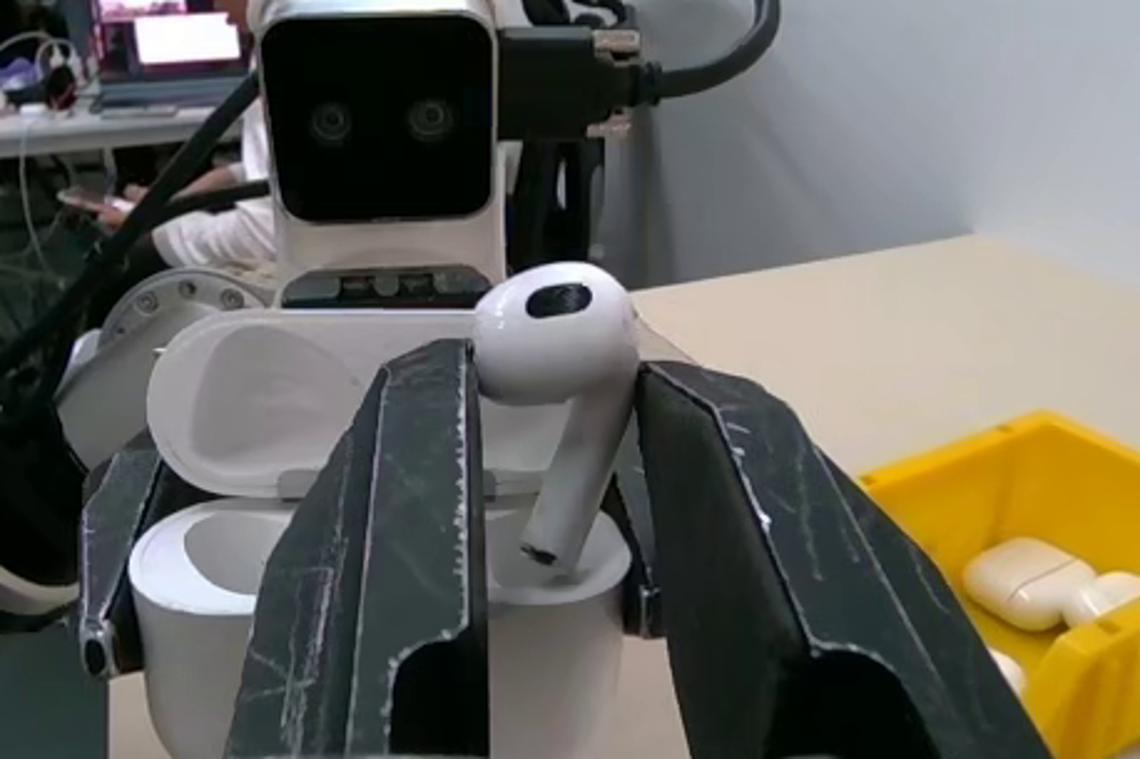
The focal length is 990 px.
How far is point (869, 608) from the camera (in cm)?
6.2
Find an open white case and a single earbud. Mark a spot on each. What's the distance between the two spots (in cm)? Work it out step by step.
Open white case: at (197, 640), depth ≈ 10.5 cm
Single earbud: at (546, 381), depth ≈ 9.6 cm
Gap across the image ≈ 4.7 cm
Depth gap = 10.5 − 9.6 = 0.9 cm
Total distance = √(gap across the image² + depth gap²) = √(4.7² + 0.9²) = 4.8 cm
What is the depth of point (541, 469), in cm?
11.3
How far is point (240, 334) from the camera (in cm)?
13.0
